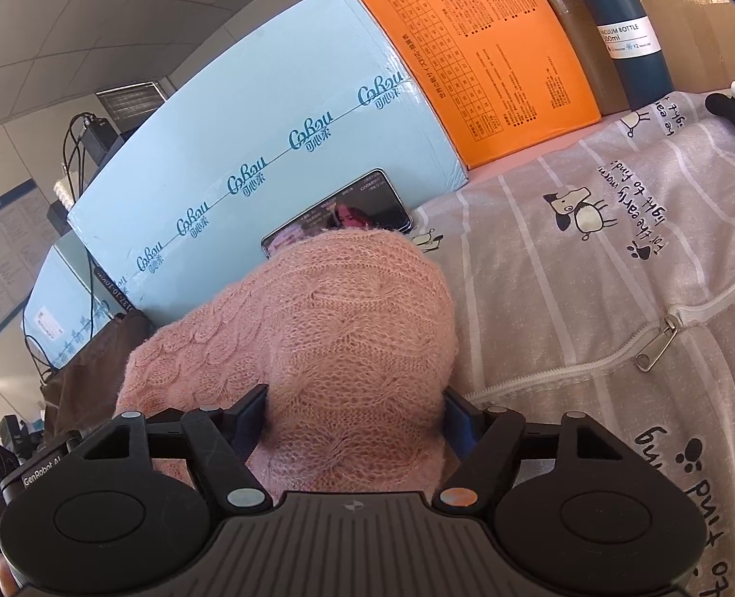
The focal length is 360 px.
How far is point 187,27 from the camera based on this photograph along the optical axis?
101.35 inches

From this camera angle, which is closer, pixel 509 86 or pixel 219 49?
pixel 509 86

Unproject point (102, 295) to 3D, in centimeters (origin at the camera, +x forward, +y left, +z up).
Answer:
(47.0, 42.7, 0.7)

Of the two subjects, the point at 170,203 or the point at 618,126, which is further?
the point at 170,203

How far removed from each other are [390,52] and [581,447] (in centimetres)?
38.3

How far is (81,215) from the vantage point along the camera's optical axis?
1.215 ft

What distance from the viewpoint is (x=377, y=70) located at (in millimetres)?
325

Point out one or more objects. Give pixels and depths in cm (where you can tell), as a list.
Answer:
- orange box (485, 67): 34.4 cm
- quilt cover (606, 275): 15.6 cm
- dark blue vacuum bottle (630, 37)

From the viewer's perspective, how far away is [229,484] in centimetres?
5.9

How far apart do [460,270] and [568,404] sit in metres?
0.12

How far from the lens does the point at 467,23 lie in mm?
315

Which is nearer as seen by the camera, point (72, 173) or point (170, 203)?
point (170, 203)

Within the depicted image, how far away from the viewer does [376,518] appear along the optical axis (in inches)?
2.04

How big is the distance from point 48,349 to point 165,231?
60.5 centimetres

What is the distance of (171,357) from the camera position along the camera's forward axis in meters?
0.17

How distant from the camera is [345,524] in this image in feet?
0.16

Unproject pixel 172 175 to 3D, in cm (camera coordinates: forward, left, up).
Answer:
(36.3, 22.6, 14.6)

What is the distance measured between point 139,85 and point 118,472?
4.62 m
